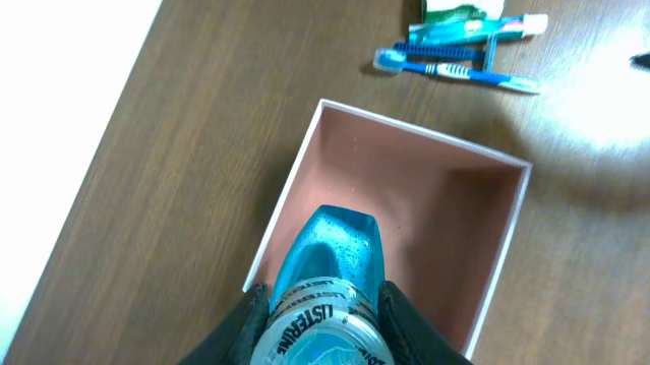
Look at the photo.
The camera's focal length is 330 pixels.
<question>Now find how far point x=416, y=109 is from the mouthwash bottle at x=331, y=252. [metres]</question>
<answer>Just about 0.315 metres.</answer>
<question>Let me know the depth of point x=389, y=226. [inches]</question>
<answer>14.6 inches from the camera.</answer>
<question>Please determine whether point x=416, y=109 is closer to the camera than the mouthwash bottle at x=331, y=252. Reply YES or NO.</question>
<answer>NO</answer>
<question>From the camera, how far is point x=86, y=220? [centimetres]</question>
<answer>Estimated at 44.9 centimetres.</answer>
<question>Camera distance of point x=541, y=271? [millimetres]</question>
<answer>That's 334 millimetres.</answer>
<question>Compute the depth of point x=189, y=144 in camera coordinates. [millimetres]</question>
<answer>I'd say 441 millimetres.</answer>
